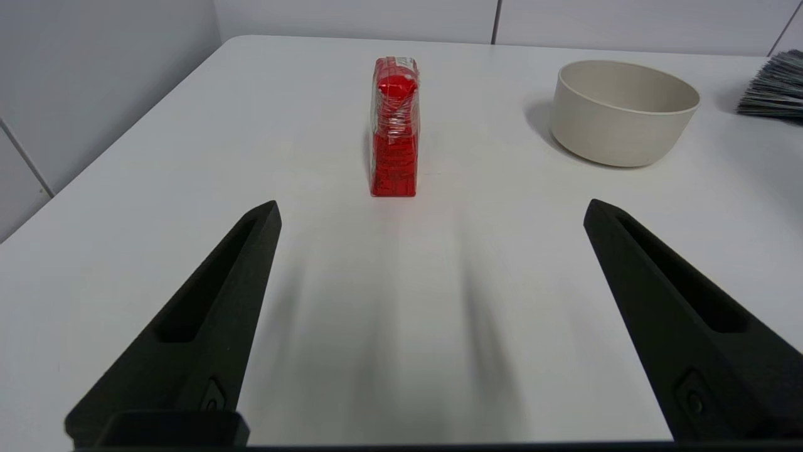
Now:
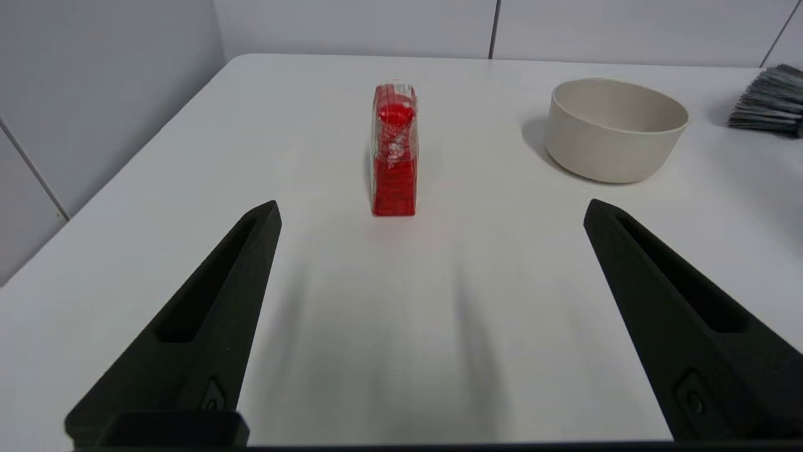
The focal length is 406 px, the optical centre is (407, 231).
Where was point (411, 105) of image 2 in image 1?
[413, 78]
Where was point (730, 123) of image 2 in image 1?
[739, 109]
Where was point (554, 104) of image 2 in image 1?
[561, 84]
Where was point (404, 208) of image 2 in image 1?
[404, 188]
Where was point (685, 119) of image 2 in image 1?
[696, 101]
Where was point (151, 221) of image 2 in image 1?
[140, 199]
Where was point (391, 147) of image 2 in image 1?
[392, 121]
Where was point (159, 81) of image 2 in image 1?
[151, 58]
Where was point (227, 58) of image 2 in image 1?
[222, 39]
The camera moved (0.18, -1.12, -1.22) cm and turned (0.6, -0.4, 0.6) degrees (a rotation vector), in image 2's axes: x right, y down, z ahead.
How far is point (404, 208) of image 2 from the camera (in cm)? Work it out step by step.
In image 1: (404, 188)
Lens distortion: small
Without the rotation = (404, 188) rotated by (-0.6, 0.4, -0.6) degrees = (406, 192)
Shift in y = 192 − 208 = -16 px
Pixels from centre = 192 − 231 = -39 px
Depth = (focal length × move down − pixels from centre × move ahead) ÷ shift = (406 × (-1.12) − (-39) × (-1.22)) ÷ (-16) = (-454.72 − 47.58) ÷ (-16) = -502.3 ÷ (-16) = 31.4 cm
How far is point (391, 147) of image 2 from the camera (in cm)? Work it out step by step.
In image 1: (392, 121)
Lens distortion: small
Without the rotation = (392, 121) rotated by (-0.6, 0.4, -0.6) degrees = (394, 126)
Shift in y = 126 − 147 = -21 px
Pixels from centre = 126 − 231 = -105 px
Depth = (focal length × move down − pixels from centre × move ahead) ÷ shift = (406 × (-1.12) − (-105) × (-1.22)) ÷ (-21) = (-454.72 − 128.1) ÷ (-21) = -582.82 ÷ (-21) = 27.8 cm
